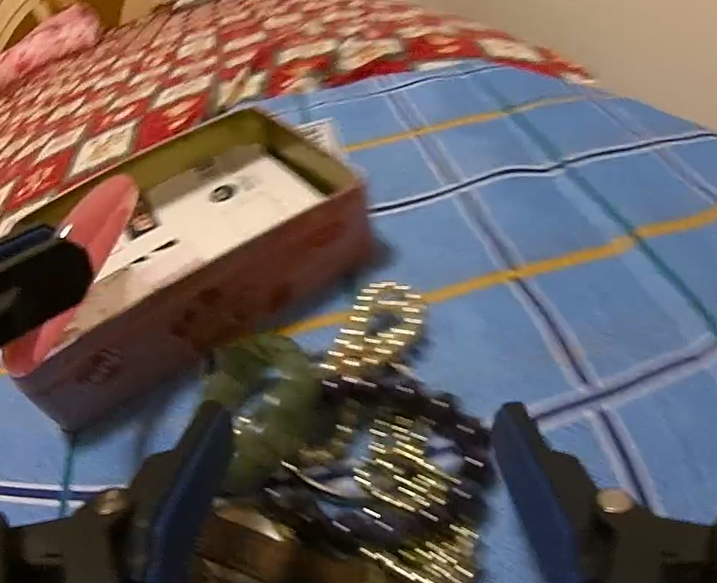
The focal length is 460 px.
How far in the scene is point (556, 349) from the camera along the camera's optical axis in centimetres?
18.4

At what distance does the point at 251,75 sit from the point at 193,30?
29.06 inches

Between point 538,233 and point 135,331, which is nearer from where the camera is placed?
point 135,331

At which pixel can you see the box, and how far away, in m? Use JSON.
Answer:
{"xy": [236, 275], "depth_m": 0.198}

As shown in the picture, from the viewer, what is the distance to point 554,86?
0.340m

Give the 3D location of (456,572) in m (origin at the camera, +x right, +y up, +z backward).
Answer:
(0.030, -0.086, -0.121)

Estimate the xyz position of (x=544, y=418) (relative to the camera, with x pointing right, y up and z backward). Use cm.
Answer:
(7.2, -4.9, -16.4)

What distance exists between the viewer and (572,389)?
0.170 m

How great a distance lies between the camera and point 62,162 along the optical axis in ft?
1.506

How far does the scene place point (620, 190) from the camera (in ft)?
0.801

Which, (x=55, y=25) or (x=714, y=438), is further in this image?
(x=55, y=25)

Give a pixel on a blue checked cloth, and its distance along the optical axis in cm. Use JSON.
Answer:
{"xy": [673, 305], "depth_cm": 18.3}

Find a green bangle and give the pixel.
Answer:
(274, 388)

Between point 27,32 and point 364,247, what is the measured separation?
232.0 cm

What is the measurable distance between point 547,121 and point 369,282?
19.6 cm

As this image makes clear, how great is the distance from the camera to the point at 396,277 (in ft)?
0.764

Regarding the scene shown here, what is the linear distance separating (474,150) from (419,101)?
3.46 inches

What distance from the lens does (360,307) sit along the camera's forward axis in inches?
7.93

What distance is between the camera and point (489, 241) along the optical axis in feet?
0.780

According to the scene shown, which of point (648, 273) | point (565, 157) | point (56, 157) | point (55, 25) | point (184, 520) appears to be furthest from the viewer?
point (55, 25)
